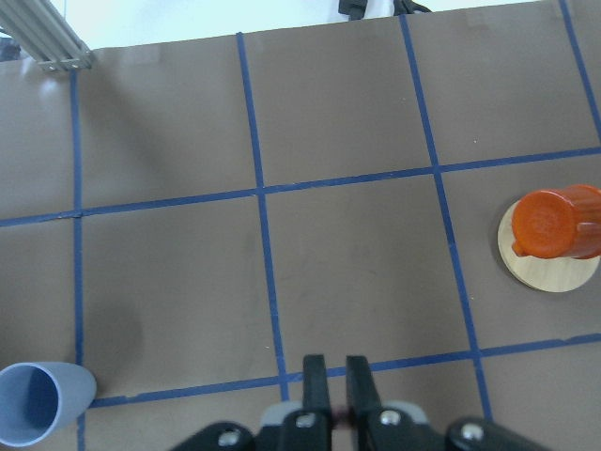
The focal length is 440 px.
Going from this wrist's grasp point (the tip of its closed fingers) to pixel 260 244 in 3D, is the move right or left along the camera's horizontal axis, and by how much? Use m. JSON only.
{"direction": "left", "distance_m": 0.066}

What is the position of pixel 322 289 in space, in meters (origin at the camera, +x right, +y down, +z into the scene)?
(0.025, 0.081, 0.552)

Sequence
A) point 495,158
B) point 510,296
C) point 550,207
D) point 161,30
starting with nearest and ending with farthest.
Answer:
1. point 550,207
2. point 510,296
3. point 495,158
4. point 161,30

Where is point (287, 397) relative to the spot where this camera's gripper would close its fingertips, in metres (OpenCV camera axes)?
(-0.029, 0.150, 0.365)

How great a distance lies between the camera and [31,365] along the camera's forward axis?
45.9 cm

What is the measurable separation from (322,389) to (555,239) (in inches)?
14.10

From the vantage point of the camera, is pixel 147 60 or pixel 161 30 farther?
pixel 161 30

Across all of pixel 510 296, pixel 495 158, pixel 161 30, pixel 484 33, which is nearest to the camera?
pixel 510 296

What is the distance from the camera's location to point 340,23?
633 millimetres

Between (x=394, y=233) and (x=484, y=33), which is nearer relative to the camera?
(x=394, y=233)

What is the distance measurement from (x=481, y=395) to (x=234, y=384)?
0.298 m

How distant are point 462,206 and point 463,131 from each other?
10.7 centimetres

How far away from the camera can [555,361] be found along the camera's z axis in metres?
0.533

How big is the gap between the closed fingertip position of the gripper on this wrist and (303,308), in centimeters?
39.0

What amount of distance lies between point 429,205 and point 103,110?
0.464 meters

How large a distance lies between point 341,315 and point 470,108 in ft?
1.102

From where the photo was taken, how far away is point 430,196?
22.76 inches

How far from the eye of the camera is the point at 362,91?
2.004 ft

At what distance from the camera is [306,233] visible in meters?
0.568

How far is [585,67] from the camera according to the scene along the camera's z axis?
0.618 meters

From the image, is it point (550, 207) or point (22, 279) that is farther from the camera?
point (22, 279)

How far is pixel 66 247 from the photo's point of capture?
1.858ft

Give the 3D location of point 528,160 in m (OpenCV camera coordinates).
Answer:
(0.305, -0.088, 0.589)

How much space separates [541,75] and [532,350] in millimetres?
378

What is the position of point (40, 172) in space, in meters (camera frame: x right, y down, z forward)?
(-0.353, -0.072, 0.588)

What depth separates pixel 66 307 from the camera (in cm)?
55.1

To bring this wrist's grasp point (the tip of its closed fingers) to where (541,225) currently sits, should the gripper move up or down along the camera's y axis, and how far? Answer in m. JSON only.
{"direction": "up", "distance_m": 0.057}
